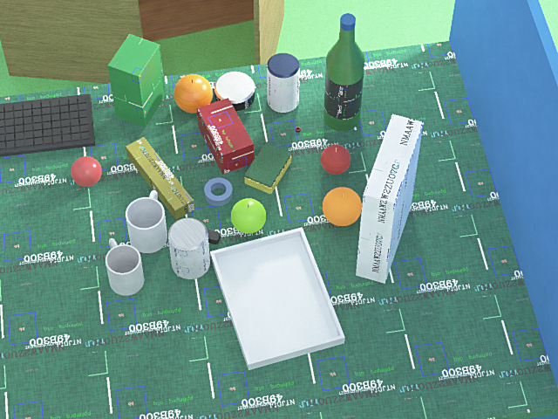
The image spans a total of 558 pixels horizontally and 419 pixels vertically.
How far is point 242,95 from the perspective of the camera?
2787mm

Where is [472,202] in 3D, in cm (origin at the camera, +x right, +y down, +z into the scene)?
(38.6, -1.3, 268.0)

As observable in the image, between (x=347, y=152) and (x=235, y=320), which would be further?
(x=347, y=152)

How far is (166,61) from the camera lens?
12.726 ft

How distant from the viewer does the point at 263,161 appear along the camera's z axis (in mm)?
2699

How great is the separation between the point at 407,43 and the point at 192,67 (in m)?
0.631

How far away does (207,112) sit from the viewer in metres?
2.723

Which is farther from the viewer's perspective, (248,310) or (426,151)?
(426,151)

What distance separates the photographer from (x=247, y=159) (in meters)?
2.711

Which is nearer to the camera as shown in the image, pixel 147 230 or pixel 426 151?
pixel 147 230

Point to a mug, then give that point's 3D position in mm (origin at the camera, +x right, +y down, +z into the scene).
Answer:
(124,269), at (-298, 115, 2588)

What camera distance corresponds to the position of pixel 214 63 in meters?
3.875

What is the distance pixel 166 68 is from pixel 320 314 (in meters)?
1.514

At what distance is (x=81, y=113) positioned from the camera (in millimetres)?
2784

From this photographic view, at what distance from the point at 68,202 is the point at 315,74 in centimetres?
59.6

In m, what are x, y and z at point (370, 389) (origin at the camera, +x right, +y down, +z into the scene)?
(0.168, 0.328, 2.450)

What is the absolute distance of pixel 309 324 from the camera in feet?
8.275

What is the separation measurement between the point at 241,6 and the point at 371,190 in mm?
1744

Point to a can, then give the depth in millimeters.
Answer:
(282, 82), 2718 millimeters
